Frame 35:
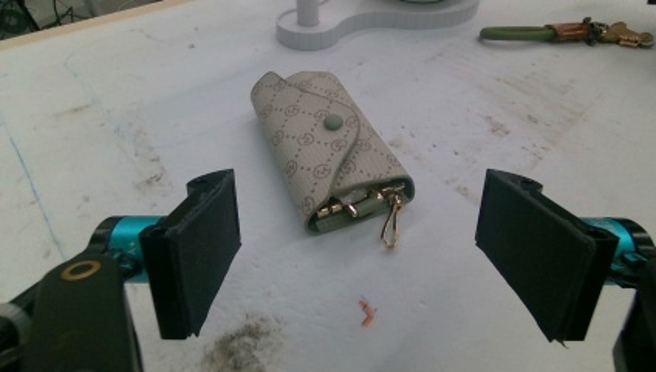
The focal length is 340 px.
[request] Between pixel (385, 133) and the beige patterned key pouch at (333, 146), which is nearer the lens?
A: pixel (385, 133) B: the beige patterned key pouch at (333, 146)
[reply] B
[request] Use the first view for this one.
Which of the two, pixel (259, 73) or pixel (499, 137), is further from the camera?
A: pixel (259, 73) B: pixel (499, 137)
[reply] A
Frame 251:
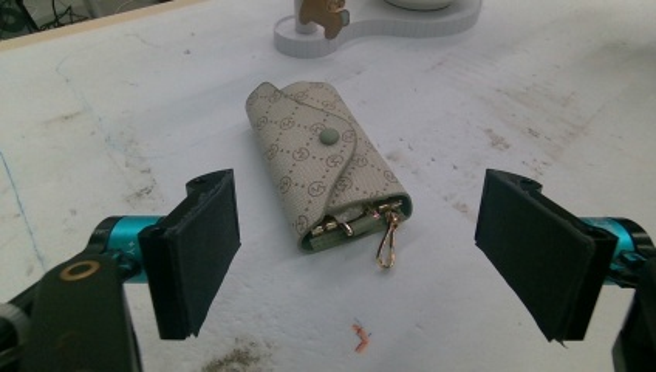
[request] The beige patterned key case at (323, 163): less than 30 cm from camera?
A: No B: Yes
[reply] B
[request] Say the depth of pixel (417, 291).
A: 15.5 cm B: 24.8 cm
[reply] A
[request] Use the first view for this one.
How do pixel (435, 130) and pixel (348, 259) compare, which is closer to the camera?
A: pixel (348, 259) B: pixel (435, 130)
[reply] A
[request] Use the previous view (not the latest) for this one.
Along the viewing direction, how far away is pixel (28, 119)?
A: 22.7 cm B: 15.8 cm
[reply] A
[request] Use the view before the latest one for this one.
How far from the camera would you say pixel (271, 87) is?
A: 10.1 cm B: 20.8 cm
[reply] B
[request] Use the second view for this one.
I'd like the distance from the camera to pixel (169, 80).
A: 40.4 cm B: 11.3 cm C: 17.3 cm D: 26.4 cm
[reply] D
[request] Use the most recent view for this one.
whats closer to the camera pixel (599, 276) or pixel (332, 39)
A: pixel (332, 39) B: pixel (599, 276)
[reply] B
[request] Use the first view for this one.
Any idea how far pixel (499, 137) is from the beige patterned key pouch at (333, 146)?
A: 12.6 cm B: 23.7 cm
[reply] A
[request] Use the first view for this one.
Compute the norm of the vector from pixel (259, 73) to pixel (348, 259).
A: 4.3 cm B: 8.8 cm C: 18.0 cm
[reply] C
